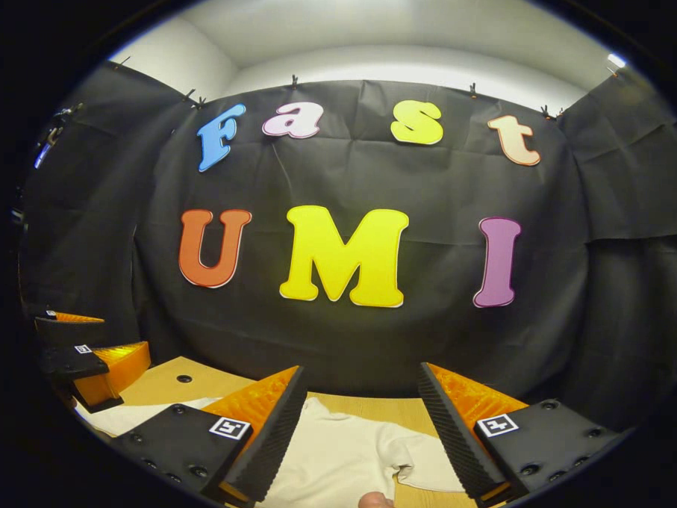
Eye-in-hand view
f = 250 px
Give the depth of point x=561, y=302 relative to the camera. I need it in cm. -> 56.7cm
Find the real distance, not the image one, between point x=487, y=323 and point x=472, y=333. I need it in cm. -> 6.3cm
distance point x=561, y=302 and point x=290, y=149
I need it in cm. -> 115.8cm
